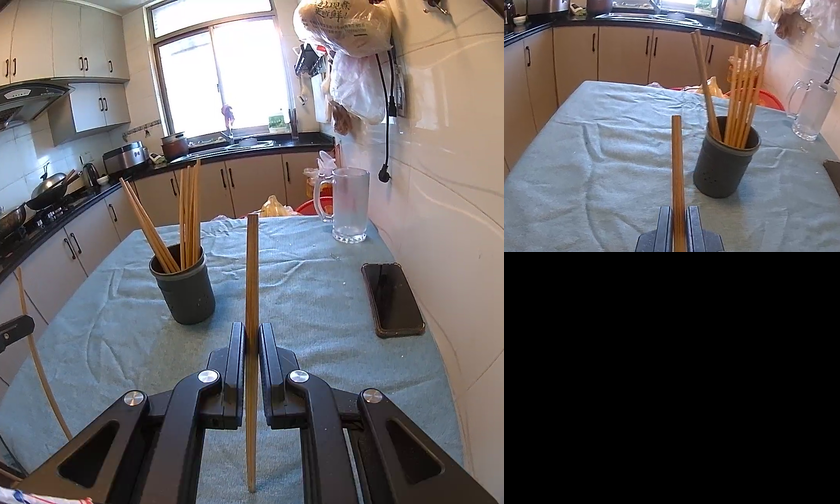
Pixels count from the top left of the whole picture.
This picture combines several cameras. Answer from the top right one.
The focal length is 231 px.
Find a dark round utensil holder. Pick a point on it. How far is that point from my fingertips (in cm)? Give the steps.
Where the fingertips would meet: at (679, 213), depth ≈ 13.1 cm
Dark round utensil holder: at (725, 162), depth ≈ 30.6 cm
Forward = object depth - fingertip depth = 30.6 - 13.1 = 17.5 cm
Right of the fingertips ≈ 6.2 cm
Down from the fingertips ≈ -2.2 cm
Distance = √(forward² + right² + down²) = √(17.5² + 6.2² + (-2.2)²) = 18.7 cm
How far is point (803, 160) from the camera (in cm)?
47.6
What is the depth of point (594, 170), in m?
0.350
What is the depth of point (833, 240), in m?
0.307
